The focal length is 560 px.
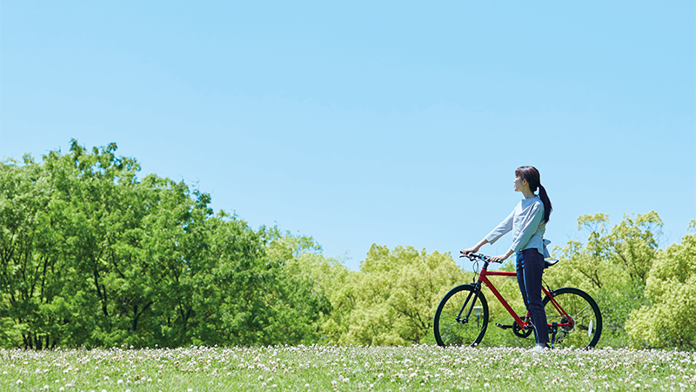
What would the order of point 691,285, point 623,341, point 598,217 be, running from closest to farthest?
point 691,285, point 623,341, point 598,217

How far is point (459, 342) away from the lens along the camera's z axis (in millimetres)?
11992

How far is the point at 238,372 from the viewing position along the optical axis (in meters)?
7.55

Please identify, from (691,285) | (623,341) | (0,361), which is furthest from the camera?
(623,341)

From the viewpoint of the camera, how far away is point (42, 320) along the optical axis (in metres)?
31.3

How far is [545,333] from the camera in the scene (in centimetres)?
941

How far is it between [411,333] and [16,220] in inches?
1163

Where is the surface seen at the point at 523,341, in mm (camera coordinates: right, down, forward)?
(12200, 10081, 39312)

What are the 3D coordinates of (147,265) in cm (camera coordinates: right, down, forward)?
(-1158, 399, 3262)

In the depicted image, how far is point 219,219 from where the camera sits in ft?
127

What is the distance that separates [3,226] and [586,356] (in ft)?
111

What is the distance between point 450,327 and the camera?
11.3 metres

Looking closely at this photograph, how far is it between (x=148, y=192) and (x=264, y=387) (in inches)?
1247

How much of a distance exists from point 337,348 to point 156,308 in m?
24.8

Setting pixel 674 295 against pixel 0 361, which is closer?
pixel 0 361

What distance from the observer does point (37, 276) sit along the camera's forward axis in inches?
1350

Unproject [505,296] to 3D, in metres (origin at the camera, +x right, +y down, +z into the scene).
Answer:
(13.32, 8.52, 47.91)

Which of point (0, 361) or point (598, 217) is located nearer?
point (0, 361)

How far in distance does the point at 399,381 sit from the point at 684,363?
176 inches

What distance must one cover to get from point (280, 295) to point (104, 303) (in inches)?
461

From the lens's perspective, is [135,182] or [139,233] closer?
[139,233]

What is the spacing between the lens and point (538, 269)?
930 cm

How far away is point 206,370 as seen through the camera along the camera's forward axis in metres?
7.75
